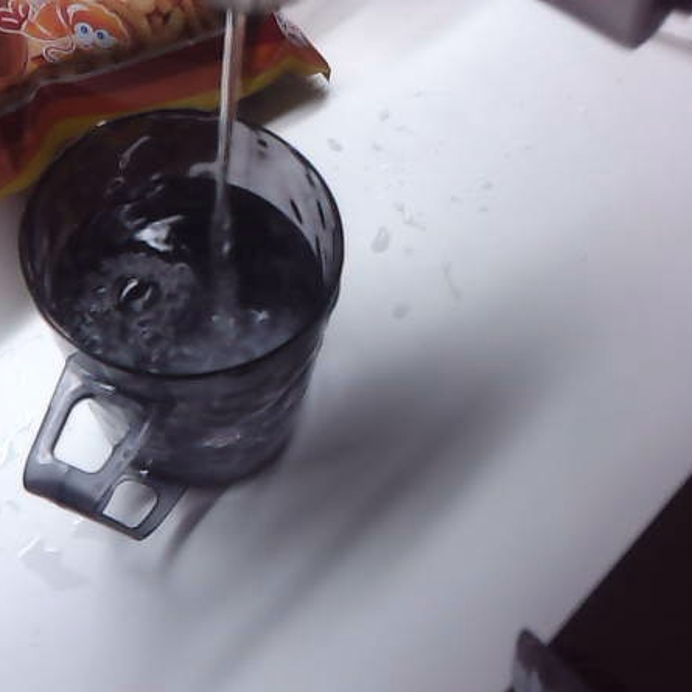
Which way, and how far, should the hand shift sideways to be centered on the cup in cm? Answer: 1.6 cm to the left
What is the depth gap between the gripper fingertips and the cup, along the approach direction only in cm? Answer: 8.7 cm
